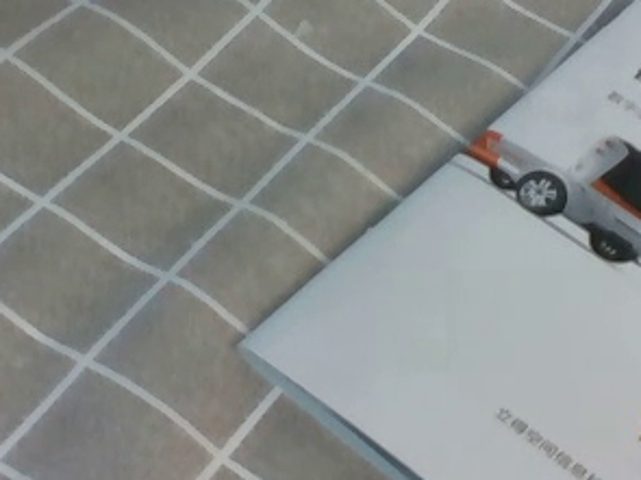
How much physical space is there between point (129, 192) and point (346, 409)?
0.103 metres

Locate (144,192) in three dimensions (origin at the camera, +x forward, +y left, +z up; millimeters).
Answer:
(422, 56, 15)

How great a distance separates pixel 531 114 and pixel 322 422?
0.154m

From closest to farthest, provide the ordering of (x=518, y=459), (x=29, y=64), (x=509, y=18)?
(x=518, y=459)
(x=29, y=64)
(x=509, y=18)

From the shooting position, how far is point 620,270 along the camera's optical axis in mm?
427

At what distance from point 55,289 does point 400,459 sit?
11.4 cm

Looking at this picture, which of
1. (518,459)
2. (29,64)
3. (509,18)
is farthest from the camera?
(509,18)

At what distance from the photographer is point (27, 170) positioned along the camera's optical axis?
41.8 cm

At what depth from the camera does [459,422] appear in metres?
0.380

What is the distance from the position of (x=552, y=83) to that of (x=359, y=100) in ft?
0.241

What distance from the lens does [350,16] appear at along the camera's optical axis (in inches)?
19.45

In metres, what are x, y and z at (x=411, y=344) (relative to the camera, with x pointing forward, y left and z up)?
(0.396, -0.027, -0.031)

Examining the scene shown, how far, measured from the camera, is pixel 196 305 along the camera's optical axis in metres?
0.396

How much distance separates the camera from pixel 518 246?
1.399ft

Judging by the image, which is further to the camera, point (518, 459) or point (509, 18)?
point (509, 18)

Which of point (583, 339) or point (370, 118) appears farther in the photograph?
point (370, 118)

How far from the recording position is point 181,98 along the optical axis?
451 mm

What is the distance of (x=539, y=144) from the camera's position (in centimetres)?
46.0

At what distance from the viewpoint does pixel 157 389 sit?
37.5cm

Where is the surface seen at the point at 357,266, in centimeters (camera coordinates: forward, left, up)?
(41.3, -1.2, -0.8)

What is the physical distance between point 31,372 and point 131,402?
0.097 ft

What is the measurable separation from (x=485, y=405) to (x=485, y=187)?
0.087 metres
